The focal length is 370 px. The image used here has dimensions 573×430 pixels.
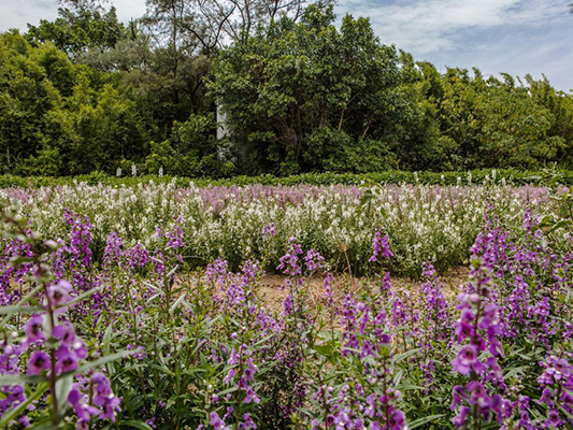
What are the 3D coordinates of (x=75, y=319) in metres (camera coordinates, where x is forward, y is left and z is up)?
(2.53, 1.42, -0.71)

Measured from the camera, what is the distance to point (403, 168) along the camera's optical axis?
62.8ft

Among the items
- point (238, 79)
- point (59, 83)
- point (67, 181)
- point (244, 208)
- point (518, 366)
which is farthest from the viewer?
point (59, 83)

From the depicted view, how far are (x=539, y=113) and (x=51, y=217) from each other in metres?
21.4

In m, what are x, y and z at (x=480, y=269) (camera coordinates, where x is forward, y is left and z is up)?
(0.96, -0.51, -0.14)

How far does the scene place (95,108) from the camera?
23.4 meters

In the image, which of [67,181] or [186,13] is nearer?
[67,181]

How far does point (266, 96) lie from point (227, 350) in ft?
50.3

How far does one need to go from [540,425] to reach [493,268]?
0.92m

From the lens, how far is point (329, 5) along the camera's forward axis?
1799 cm

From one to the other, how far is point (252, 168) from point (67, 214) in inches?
669

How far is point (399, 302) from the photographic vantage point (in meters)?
2.09

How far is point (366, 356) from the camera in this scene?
155cm

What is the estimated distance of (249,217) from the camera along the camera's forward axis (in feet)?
19.1

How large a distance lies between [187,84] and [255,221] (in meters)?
20.5

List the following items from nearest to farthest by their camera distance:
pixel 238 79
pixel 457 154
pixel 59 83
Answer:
pixel 238 79
pixel 457 154
pixel 59 83

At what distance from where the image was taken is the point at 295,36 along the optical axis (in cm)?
1597

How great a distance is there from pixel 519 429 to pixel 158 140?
2580 centimetres

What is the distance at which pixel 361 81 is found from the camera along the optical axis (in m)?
16.0

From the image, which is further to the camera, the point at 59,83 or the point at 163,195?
the point at 59,83

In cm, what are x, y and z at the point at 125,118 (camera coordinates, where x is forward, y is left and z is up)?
(2304, 993, 594)

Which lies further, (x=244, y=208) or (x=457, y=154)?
(x=457, y=154)

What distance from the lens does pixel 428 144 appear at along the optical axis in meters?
19.6
